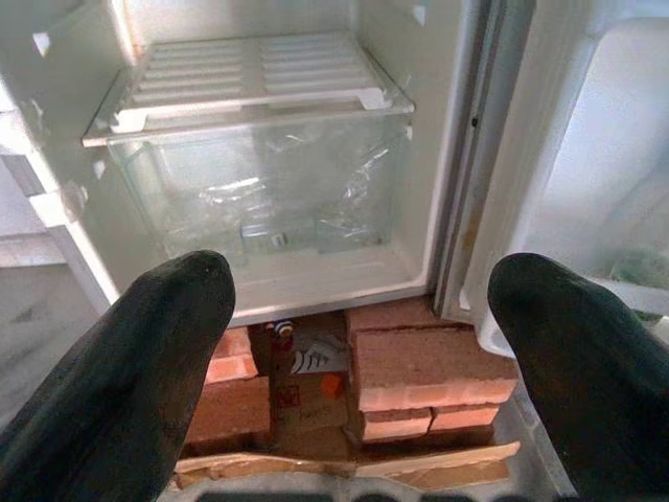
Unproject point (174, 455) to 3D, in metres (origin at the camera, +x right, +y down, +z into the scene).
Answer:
(-0.028, 0.035, 0.074)

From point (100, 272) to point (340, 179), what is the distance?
30.2cm

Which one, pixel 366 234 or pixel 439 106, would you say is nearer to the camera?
pixel 439 106

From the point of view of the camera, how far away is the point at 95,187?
46.0 centimetres

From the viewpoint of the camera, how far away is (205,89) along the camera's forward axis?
486 mm

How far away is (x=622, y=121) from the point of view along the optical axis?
0.347 m

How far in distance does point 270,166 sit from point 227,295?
0.446 m

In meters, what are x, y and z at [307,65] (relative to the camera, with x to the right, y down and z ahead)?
(-0.035, -0.235, 0.534)

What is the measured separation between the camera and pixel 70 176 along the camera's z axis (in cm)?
41.2

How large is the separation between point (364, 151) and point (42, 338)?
73.0 cm

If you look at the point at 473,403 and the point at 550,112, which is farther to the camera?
the point at 473,403

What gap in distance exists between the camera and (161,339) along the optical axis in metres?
0.065

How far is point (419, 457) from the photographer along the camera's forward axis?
0.587 m

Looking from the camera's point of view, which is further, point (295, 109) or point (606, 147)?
point (295, 109)

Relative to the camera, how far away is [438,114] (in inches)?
17.54

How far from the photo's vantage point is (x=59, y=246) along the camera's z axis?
0.419m

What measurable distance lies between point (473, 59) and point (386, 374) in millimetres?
375
